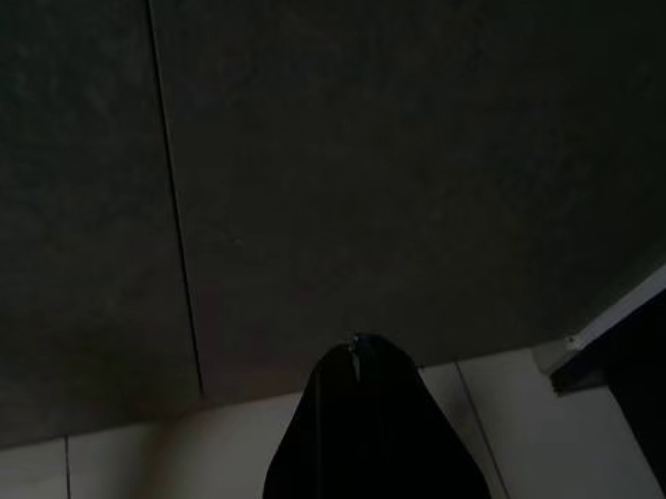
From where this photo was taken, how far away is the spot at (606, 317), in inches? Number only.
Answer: 30.9
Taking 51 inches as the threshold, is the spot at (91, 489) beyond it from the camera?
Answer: No
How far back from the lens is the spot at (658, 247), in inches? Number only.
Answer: 25.0
